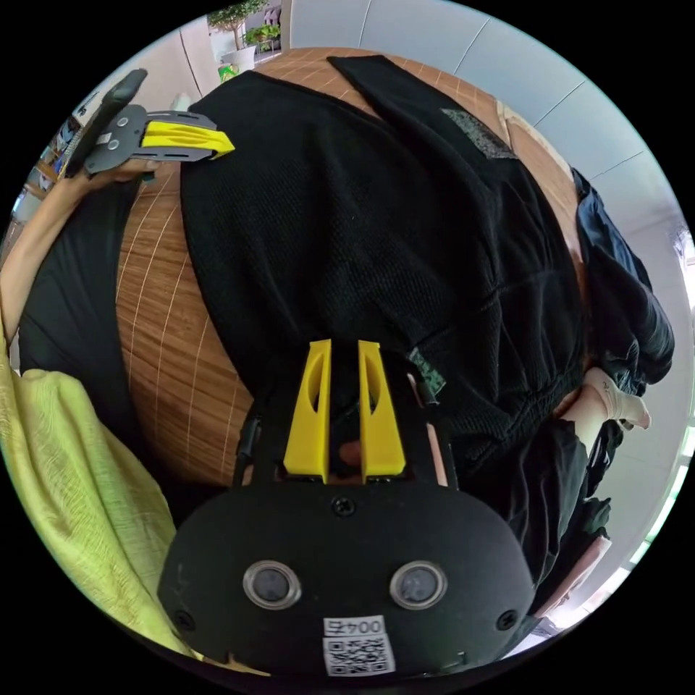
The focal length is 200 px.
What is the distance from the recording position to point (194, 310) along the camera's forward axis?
0.667ft

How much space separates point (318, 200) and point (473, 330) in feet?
0.799

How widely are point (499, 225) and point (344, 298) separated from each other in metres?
0.255

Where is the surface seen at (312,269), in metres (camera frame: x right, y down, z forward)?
(-0.040, -0.091, 0.209)

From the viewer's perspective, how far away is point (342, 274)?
0.694 ft

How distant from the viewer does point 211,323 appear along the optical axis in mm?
206

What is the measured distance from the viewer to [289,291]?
21.0 cm

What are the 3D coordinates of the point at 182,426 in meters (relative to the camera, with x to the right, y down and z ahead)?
(-0.234, 0.102, 0.216)

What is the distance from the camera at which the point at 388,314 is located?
0.219 m

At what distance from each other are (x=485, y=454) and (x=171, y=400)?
428 mm

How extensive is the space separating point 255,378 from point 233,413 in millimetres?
58

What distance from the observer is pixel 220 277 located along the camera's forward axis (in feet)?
0.646

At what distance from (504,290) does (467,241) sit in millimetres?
83

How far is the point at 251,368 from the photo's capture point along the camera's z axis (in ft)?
0.693

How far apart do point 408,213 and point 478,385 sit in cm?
23.3

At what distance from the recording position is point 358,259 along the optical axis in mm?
212

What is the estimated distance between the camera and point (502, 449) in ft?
0.710

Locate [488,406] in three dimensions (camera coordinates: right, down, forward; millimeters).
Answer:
(173, 66, 213)
